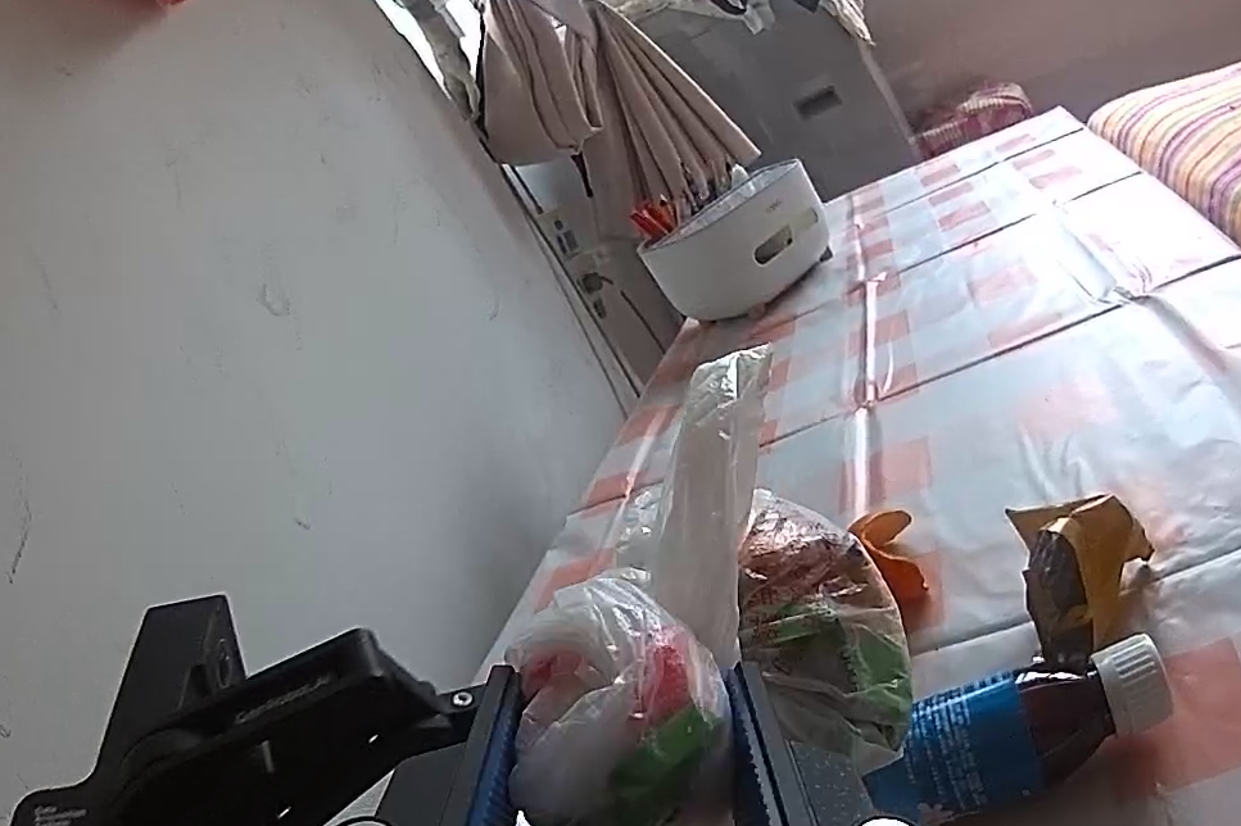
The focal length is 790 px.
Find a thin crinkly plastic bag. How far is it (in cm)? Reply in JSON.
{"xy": [617, 780], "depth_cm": 9.4}
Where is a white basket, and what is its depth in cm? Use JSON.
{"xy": [760, 236], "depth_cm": 78.0}
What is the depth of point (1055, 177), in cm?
66.6
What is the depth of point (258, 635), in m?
0.557
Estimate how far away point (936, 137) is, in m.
1.551
